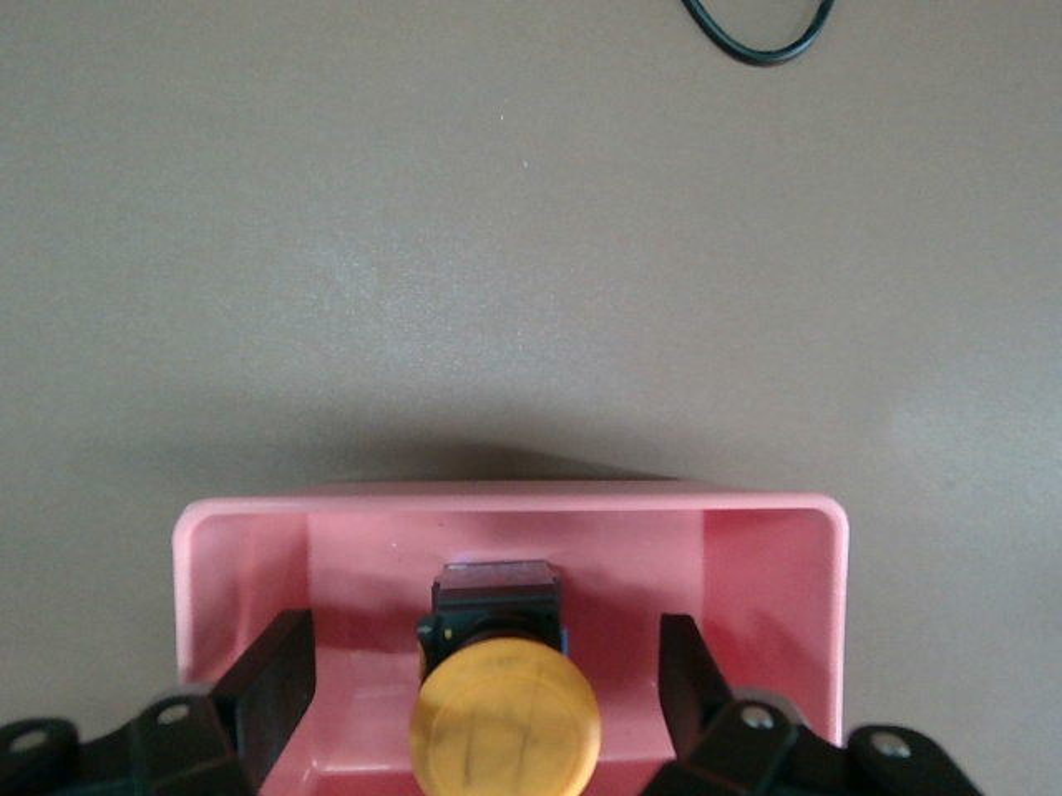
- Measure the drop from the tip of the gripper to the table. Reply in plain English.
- The tool tip's height over the table is 4.4 cm.
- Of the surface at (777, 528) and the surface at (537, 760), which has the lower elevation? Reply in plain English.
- The one that's lower is the surface at (777, 528).
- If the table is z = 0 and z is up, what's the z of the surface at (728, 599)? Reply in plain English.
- Relative to the table, the height of the surface at (728, 599) is 1.9 cm.
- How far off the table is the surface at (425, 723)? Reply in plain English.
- The surface at (425, 723) is 8.0 cm above the table.
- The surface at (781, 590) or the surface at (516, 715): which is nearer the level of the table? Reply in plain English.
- The one that's lower is the surface at (781, 590).
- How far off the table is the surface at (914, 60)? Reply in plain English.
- Relative to the table, the height of the surface at (914, 60) is 0.0 cm.
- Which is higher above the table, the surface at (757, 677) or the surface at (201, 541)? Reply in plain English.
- The one that's higher is the surface at (201, 541).
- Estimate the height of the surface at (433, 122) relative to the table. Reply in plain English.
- The surface at (433, 122) is 0.0 cm above the table.
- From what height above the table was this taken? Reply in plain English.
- The lens's height over the table is 20.6 cm.
